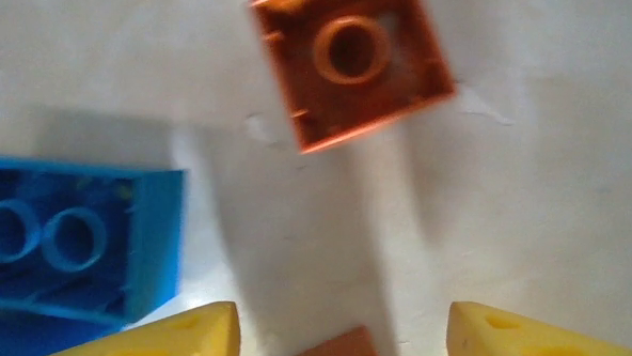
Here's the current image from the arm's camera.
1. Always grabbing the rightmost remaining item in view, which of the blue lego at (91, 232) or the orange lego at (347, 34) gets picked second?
the blue lego
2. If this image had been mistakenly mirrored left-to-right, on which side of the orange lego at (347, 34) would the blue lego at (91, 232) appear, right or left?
right
